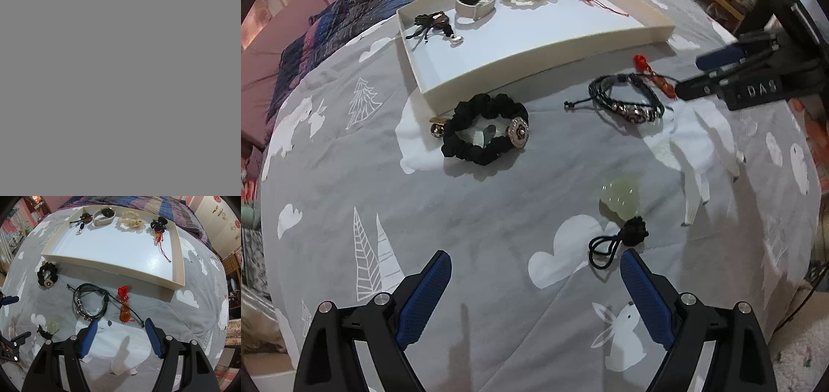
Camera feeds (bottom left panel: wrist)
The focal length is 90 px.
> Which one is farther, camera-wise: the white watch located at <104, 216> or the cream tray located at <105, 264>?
the white watch
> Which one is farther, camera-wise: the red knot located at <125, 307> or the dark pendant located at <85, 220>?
the dark pendant
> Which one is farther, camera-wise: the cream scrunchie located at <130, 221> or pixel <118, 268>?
the cream scrunchie located at <130, 221>
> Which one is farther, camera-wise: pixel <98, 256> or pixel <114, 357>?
pixel <98, 256>
